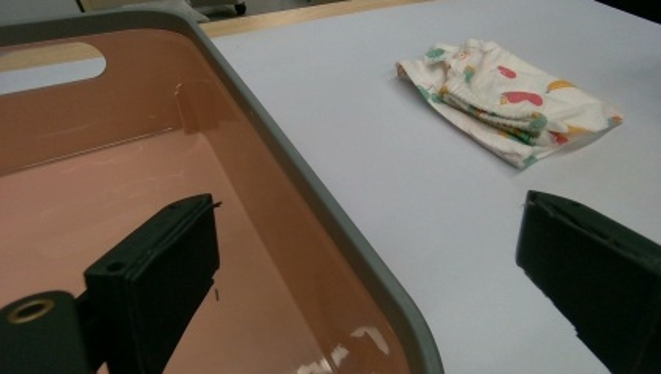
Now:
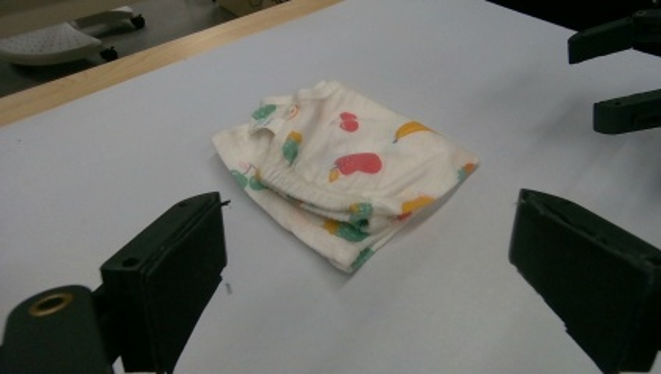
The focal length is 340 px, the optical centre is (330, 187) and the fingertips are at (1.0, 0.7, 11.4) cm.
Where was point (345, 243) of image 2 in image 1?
[520, 145]
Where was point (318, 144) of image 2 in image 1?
[486, 80]
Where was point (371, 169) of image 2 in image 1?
[535, 102]
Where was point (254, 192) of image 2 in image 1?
[436, 104]
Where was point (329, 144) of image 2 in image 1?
[494, 82]
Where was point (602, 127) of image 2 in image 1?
out of view
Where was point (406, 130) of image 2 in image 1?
[557, 85]
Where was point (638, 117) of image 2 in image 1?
out of view
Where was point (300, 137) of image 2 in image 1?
[473, 71]
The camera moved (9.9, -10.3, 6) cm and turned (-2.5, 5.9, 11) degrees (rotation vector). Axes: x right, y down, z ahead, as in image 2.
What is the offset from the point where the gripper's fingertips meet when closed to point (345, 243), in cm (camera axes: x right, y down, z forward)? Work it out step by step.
Match in image 1: (520, 145)
Lens distortion: small
With the camera's turn undone = (520, 145) rotated by (2.5, -5.9, -11) degrees = (466, 101)
Parallax in y = 101 - 243 = -142 px
Pixels from centre = 101 - 187 = -86 px
Depth = (focal length · move down - pixels from centre · move ahead) / parallax = (340 · (-10.3) - (-86) · 6) / (-142) = (-3502 - (-516)) / (-142) = -2986 / (-142) = 21.0 cm
Right of the camera = (x - centre x) · depth / focal length = (345 - 330) · 21.0 / 340 = 0.9 cm
Down from the camera = (y - centre y) · depth / focal length = (243 - 187) · 21.0 / 340 = 3.5 cm
From the fingertips = (right, down, depth) - fingertips = (0.9, 3.5, 21.0) - (1.0, 0.7, 11.4) = (-0.1, 2.8, 9.6) cm
Between the fingers? no
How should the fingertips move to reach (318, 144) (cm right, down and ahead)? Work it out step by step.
Match in image 1: (486, 80)
Lens distortion: small
With the camera's turn undone = (486, 80) rotated by (2.5, -5.9, -11) degrees = (424, 44)
Parallax in x = 424 - 318 = 106 px
Pixels from centre = 424 - 330 = 94 px
Depth = (focal length · move right - pixels from centre · move ahead) / parallax = (340 · 9.9 - 94 · 6) / 106 = (3366 - 564) / 106 = 2802 / 106 = 26.4 cm
Right of the camera = (x - centre x) · depth / focal length = (318 - 330) · 26.4 / 340 = -0.9 cm
Down from the camera = (y - centre y) · depth / focal length = (144 - 187) · 26.4 / 340 = -3.3 cm
From the fingertips = (right, down, depth) - fingertips = (-0.9, -3.3, 26.4) - (1.0, 0.7, 11.4) = (-1.9, -4.0, 15.0) cm
Between the fingers? no
